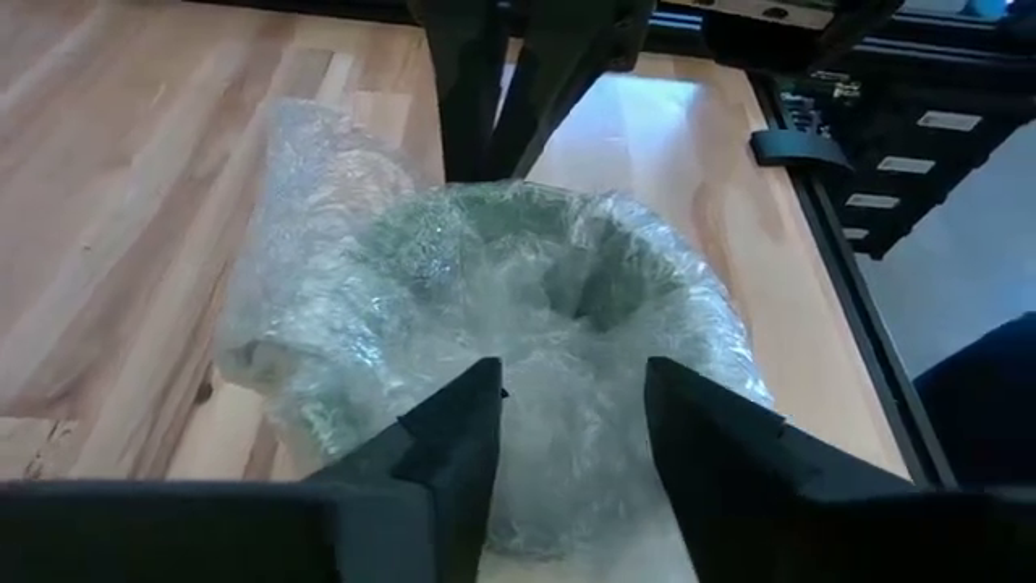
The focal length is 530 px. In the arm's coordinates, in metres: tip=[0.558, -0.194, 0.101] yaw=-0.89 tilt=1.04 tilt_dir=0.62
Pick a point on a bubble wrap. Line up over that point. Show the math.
Bubble wrap: pixel (405, 280)
Spot straight below the gripper: (526, 519)
Error right in the picture ≈ -0.040 m
Error up in the picture ≈ 0.036 m
Picture right, in the arm's axes = (cos(yaw), sin(yaw)) = (cos(-0.89), sin(-0.89)) = (0.629, -0.777)
Picture up, in the arm's axes = (-sin(yaw), cos(yaw)) = (0.777, 0.629)
Move = error right × picture right + error up × picture up = -0.040 × (0.629, -0.777) + 0.036 × (0.777, 0.629) = (0.003, 0.054) m
Target = tip + move = (0.558, -0.194) + (0.003, 0.054) = (0.561, -0.140) m
Length of the move = √(0.003² + 0.054²) = 0.054 m
Lined up before moving (within 0.02 m)? 0.054 ≥ 0.02, so no
